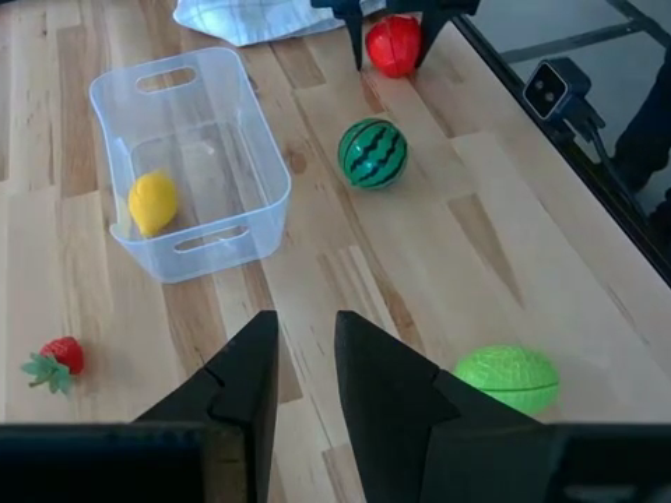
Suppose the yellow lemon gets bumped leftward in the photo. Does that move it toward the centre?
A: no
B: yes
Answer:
A
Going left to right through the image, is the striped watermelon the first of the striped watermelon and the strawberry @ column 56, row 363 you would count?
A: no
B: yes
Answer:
A
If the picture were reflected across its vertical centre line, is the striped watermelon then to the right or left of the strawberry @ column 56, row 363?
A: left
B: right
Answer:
A
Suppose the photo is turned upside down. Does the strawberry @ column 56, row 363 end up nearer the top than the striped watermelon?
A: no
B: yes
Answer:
B
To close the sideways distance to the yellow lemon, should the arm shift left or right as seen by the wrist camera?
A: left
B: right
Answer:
A
